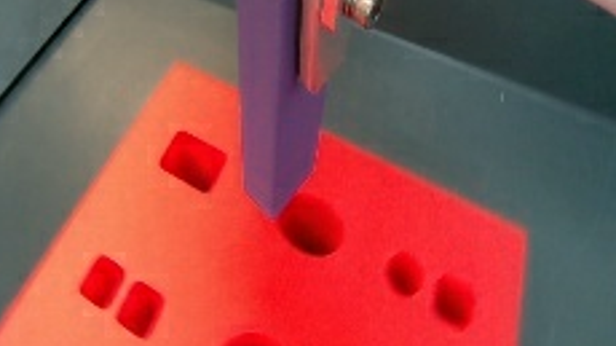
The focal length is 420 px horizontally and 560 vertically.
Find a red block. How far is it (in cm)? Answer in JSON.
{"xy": [381, 307], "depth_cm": 20.6}
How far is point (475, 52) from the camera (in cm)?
34.0
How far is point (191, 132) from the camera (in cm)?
25.9
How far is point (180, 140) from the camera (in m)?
0.26
